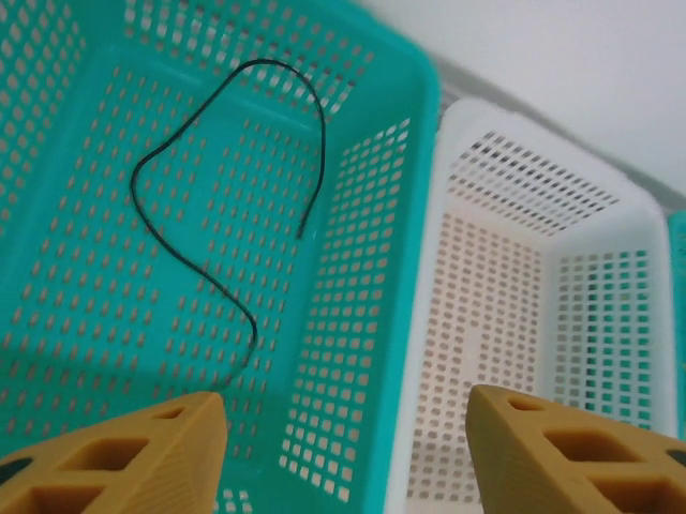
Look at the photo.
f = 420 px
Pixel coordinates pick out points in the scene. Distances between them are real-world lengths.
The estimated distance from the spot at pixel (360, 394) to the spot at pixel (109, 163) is 9.0 inches.
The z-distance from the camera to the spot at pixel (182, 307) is 11.5 inches.
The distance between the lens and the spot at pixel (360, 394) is 9.8 inches.
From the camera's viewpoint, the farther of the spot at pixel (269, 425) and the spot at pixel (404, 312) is the spot at pixel (269, 425).
